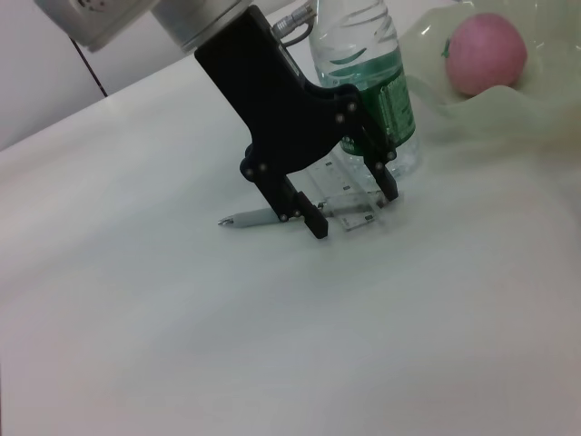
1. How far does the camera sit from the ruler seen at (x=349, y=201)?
41.3 cm
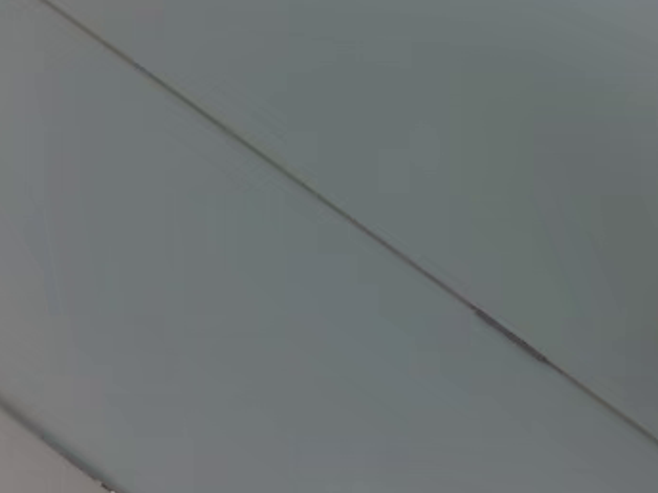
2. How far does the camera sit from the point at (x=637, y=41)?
48.2 cm
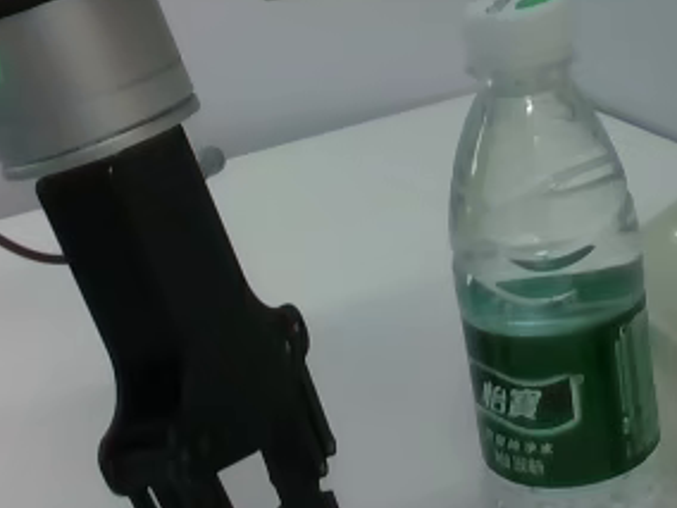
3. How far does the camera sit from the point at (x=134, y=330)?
41.3 cm
